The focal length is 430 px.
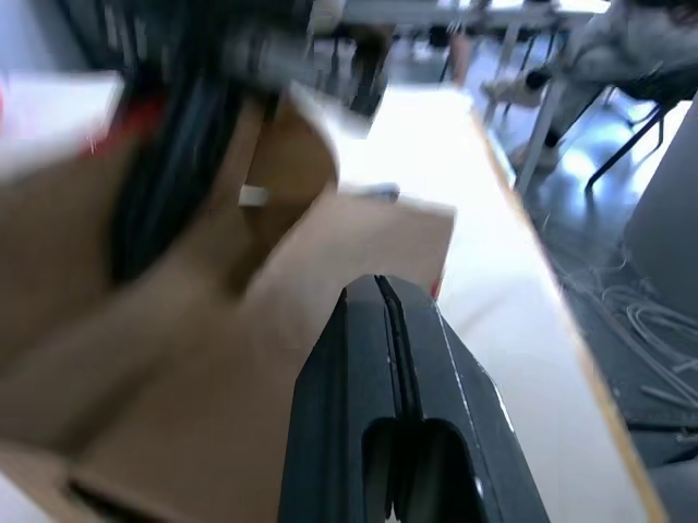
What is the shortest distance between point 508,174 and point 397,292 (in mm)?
372

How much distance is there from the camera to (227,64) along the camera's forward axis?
0.130 m

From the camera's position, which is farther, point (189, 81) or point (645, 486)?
point (645, 486)

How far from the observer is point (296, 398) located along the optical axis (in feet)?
0.210

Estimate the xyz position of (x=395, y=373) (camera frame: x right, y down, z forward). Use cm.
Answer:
(0.7, 1.6, 6.2)

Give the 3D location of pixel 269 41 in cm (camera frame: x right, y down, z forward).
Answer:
(-2.3, -6.5, 12.5)

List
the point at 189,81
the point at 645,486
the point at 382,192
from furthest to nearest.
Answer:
the point at 382,192 → the point at 645,486 → the point at 189,81

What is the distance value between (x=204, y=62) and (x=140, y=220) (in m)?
0.052

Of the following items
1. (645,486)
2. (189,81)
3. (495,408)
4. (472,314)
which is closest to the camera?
(495,408)

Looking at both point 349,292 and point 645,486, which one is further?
point 645,486

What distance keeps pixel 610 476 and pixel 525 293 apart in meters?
0.119

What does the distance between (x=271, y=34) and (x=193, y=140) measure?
40 millimetres

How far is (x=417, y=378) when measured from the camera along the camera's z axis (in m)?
0.061

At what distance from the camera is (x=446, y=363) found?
6.5cm

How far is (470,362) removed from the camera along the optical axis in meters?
0.067

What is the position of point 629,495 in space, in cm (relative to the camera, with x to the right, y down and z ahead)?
(12.7, 10.5, 19.2)

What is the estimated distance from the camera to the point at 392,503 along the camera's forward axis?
65 mm

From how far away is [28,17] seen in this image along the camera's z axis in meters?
0.873

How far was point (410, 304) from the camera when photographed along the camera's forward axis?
0.075m

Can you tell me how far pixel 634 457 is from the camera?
0.205m

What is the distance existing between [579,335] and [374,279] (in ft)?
0.737

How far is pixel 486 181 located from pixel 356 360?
0.372m

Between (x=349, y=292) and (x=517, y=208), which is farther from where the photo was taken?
(x=517, y=208)
